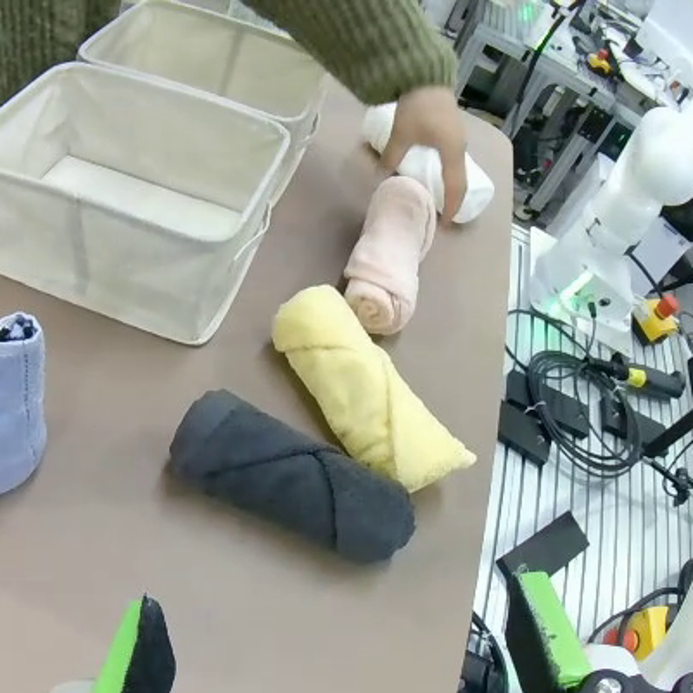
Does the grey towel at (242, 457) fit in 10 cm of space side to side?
yes

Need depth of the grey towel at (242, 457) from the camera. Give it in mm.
Around 483 mm.

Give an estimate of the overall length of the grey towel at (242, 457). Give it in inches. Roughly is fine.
Maybe 8 in.

